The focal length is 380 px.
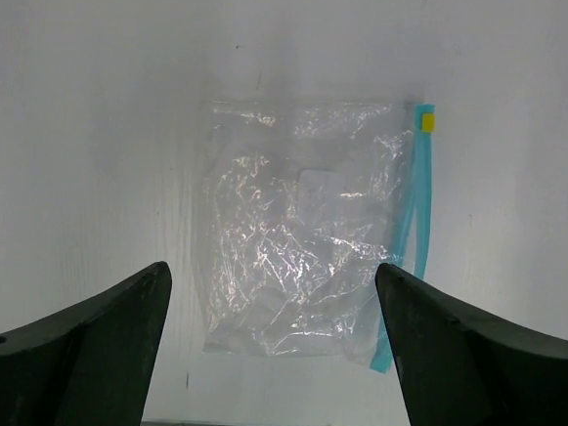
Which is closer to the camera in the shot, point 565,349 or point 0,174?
point 565,349

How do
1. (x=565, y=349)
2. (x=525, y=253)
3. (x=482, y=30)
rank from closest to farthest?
(x=565, y=349) → (x=482, y=30) → (x=525, y=253)

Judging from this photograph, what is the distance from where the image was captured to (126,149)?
0.321 m

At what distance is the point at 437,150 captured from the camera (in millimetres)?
330

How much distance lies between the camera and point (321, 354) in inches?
13.73

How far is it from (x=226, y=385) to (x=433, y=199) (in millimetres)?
254

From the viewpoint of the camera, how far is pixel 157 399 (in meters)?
0.348

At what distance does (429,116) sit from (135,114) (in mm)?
241

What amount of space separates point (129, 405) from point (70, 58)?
11.91 inches

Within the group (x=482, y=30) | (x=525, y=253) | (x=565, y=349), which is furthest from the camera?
(x=525, y=253)

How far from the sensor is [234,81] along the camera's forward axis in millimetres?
317

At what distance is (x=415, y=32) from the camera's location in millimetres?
318

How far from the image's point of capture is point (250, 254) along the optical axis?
33.5 cm

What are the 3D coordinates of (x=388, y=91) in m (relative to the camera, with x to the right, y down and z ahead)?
(0.088, -0.102, 0.323)

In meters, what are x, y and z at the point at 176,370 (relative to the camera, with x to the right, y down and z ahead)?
(-0.100, 0.146, 0.345)

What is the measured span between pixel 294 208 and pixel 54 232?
210 millimetres

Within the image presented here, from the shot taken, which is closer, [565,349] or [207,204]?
[565,349]

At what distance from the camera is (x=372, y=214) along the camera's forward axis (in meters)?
0.335

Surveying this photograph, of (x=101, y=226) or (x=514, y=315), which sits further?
(x=514, y=315)

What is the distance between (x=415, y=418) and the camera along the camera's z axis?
0.109 meters

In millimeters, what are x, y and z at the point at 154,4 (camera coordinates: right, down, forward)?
(-104, -168, 308)

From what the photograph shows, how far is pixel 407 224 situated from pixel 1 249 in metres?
0.357

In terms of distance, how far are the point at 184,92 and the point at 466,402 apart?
0.301m
